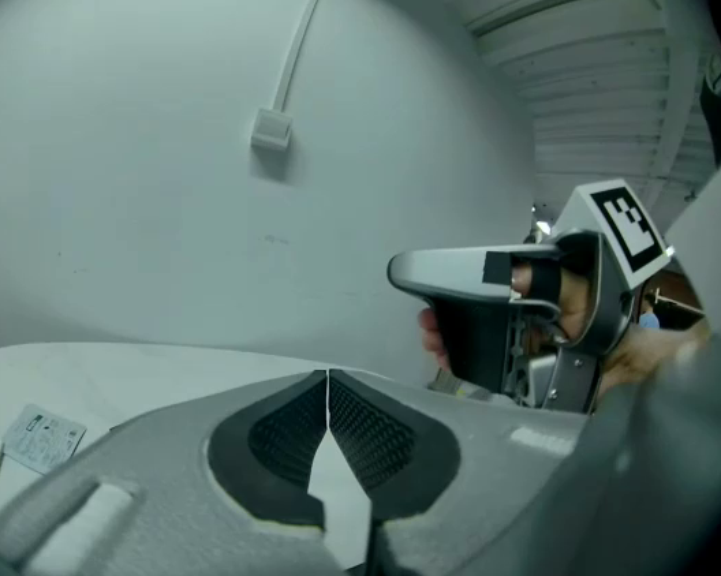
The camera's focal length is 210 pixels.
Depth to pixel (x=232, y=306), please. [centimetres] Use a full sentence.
In this image, the depth of pixel (x=232, y=306) is roughly 47.2 centimetres.
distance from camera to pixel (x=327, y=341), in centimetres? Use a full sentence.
The camera is separated from pixel (x=327, y=341) by 66.4 centimetres.
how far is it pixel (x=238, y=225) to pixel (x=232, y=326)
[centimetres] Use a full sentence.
The segment joining pixel (x=238, y=225) and pixel (x=232, y=326) has a length of 26.9 centimetres.
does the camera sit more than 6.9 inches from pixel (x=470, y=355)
no
